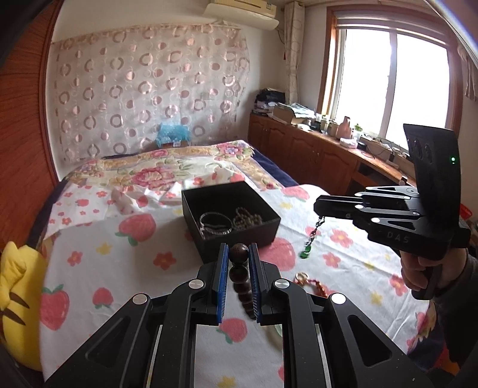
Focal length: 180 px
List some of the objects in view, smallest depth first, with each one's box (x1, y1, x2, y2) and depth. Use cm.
- silver bracelet: [199, 212, 232, 238]; 33.3 cm
- black box: [182, 181, 281, 263]; 35.8 cm
- floral blanket: [68, 141, 282, 191]; 109.4 cm
- blue plastic bag: [156, 124, 191, 147]; 183.1 cm

